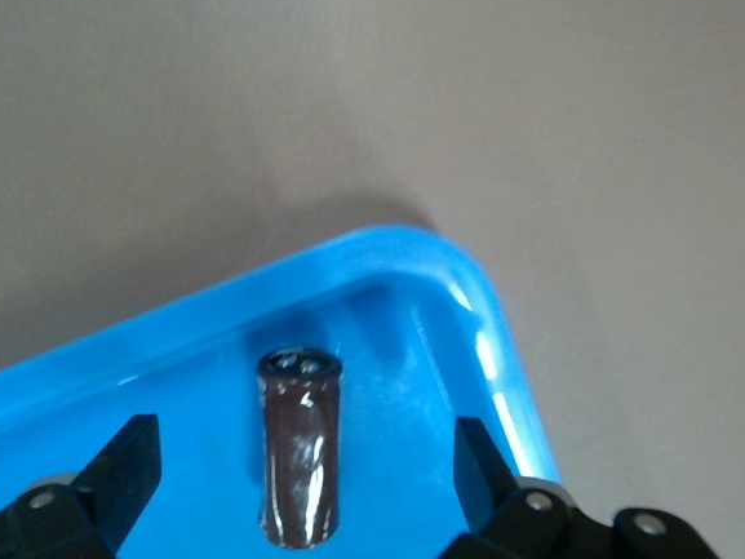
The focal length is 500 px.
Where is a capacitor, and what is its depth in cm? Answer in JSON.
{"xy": [298, 447], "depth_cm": 16.0}
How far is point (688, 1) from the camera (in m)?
0.172
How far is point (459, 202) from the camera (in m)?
0.180
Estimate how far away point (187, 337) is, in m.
0.151
